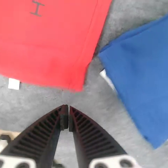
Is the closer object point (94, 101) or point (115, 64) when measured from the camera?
point (115, 64)

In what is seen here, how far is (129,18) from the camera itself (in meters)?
0.215

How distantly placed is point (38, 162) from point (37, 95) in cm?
16.9

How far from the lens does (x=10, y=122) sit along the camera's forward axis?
9.70 inches

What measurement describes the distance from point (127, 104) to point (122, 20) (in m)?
0.113

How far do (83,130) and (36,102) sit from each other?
0.155 meters

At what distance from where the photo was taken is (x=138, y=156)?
28.7 cm

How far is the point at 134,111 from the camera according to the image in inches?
8.51

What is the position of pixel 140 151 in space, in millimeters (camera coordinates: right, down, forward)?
(99, 120, 284)

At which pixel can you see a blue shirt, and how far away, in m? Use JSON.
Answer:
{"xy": [148, 73], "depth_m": 0.207}

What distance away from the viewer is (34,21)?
0.206 m

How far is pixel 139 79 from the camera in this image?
0.208 m

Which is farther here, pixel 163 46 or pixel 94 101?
pixel 94 101

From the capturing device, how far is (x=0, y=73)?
0.730ft

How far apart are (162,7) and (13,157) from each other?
239 millimetres

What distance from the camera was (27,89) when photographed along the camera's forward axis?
0.764ft

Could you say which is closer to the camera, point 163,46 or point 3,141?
point 163,46

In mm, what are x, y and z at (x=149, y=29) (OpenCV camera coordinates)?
(80, -67, 196)
